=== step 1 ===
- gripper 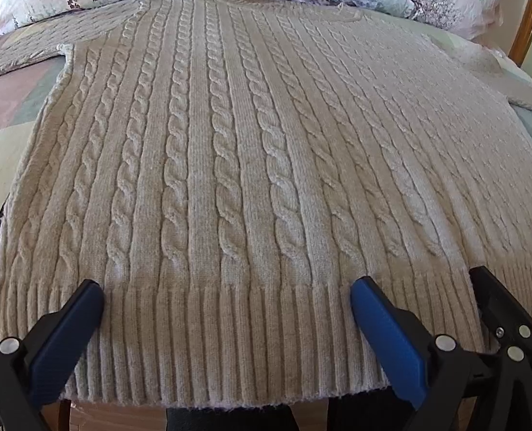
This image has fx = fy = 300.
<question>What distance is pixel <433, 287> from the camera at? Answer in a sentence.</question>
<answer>Pixel <433, 287> sits 11.6 centimeters from the camera.</answer>
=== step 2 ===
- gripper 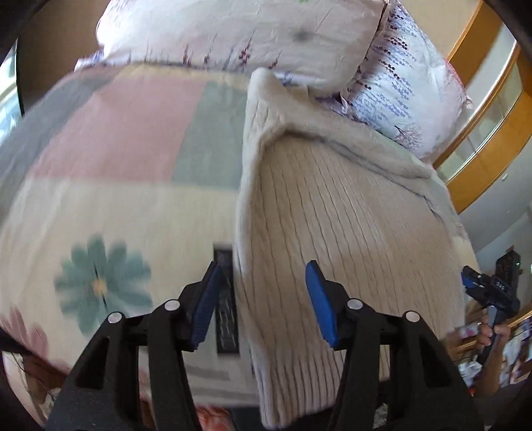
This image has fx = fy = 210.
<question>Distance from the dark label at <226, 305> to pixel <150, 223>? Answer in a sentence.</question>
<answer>Going straight from pixel <150, 223> to the dark label at <226, 305> covers 7.6 centimeters.</answer>
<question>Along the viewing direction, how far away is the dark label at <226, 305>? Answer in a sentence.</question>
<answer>Seen from the camera, the dark label at <226, 305> lies at a depth of 11.7 centimeters.</answer>
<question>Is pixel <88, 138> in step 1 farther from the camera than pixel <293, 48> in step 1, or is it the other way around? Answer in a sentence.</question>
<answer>Comparing pixel <293, 48> in step 1 and pixel <88, 138> in step 1, the more distant object is pixel <293, 48> in step 1.</answer>
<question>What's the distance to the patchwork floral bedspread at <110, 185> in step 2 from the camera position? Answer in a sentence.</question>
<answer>The camera's distance to the patchwork floral bedspread at <110, 185> in step 2 comes out to 12.7 centimeters.</answer>
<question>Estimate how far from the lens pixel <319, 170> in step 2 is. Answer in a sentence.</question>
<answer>The z-distance from the camera to pixel <319, 170> in step 2 is 22.1 centimeters.</answer>
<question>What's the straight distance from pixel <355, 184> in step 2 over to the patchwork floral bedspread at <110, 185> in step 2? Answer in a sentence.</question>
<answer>The straight-line distance between pixel <355, 184> in step 2 and the patchwork floral bedspread at <110, 185> in step 2 is 26.4 centimeters.</answer>
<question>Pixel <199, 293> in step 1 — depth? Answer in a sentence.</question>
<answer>The depth of pixel <199, 293> in step 1 is 10.3 centimeters.</answer>
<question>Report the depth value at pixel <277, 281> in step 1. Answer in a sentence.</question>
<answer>Measured from the camera, pixel <277, 281> in step 1 is 11.0 centimeters away.</answer>
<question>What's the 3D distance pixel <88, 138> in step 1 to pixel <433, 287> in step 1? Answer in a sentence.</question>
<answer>The Euclidean distance from pixel <88, 138> in step 1 to pixel <433, 287> in step 1 measures 18.9 centimeters.</answer>
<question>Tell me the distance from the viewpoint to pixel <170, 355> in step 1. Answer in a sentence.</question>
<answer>The z-distance from the camera to pixel <170, 355> in step 1 is 9.0 centimeters.</answer>
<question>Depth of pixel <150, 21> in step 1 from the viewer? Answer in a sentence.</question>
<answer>The z-distance from the camera to pixel <150, 21> in step 1 is 24.5 centimeters.</answer>
